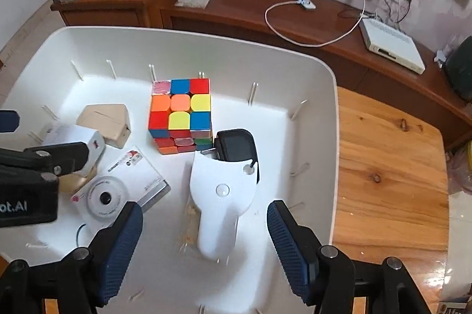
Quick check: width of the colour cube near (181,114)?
5.2 cm
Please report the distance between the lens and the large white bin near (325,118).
17.8 cm
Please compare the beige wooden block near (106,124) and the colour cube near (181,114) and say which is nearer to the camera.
the colour cube
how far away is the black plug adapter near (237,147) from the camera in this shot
21.6 cm
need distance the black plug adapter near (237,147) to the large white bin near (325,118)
8.4 cm
